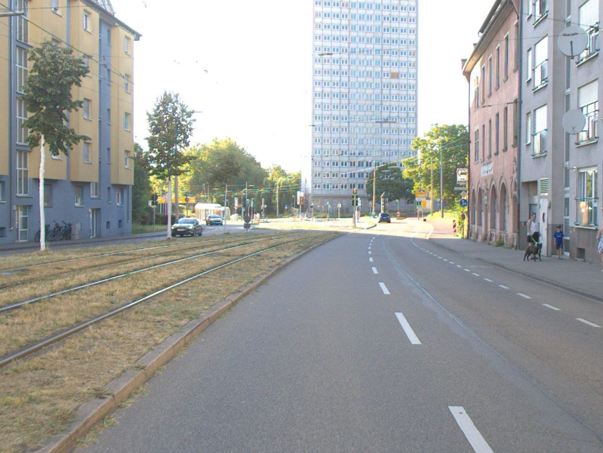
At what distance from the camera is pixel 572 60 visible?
2683 cm

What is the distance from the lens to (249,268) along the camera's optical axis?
63.1 feet

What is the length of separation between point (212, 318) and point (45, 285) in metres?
4.87

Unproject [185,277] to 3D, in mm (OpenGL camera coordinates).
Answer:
(-2484, -1032, -16138)

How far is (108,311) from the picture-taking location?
35.0ft

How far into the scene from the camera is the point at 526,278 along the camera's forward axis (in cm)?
2025

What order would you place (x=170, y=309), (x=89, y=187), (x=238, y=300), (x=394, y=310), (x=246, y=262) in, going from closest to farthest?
(x=170, y=309) → (x=394, y=310) → (x=238, y=300) → (x=246, y=262) → (x=89, y=187)

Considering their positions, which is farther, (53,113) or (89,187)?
(89,187)

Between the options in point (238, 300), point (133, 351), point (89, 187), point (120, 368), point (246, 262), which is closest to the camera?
point (120, 368)

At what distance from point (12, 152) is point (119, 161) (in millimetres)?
15189

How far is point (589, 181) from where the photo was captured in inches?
1016

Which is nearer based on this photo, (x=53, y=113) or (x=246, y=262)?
(x=246, y=262)

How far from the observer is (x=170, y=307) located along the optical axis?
11.2 m

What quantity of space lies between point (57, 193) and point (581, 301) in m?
39.0

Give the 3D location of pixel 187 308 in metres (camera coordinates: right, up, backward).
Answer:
(-1.65, -1.13, -10.89)

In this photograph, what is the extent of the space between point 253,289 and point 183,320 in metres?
5.29

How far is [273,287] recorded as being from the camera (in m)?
16.2

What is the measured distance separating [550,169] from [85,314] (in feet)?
78.4

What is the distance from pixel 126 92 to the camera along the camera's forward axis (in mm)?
57811

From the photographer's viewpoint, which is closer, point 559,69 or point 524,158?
point 559,69

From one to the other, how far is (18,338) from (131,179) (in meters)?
52.1

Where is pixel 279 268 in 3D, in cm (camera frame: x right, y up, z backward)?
(-62, -112, -2121)

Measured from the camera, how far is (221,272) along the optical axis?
1796cm
